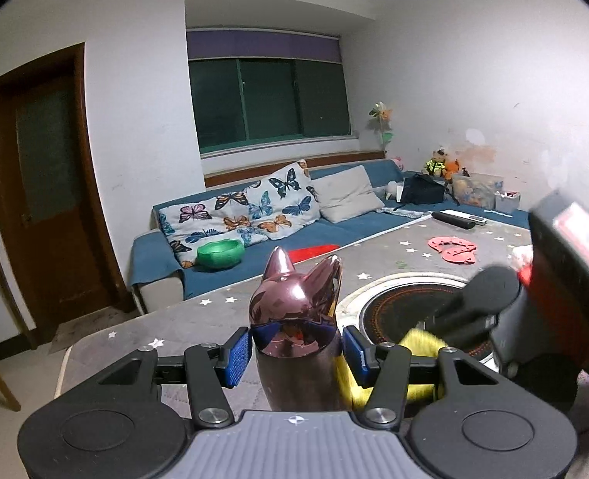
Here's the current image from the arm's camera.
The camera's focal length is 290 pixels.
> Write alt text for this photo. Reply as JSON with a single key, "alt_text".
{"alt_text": "A gripper's blue-tipped fingers on either side of a shiny purple object with pointed ears, at a grey table with white stars, with a blue sofa behind."}
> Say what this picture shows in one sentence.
A black gripper has its fingers around a shiny purple object with two pointed ears at a grey table patterned with stars, with another black device on the right and a blue sofa with butterfly cushions and a green bowl behind.
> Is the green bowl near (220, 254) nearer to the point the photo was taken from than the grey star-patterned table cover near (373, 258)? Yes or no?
no
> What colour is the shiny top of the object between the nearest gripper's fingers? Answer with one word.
Purple
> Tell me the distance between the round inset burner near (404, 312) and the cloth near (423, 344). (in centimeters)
26.8 cm
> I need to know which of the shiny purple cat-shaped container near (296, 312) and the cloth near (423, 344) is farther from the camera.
the cloth
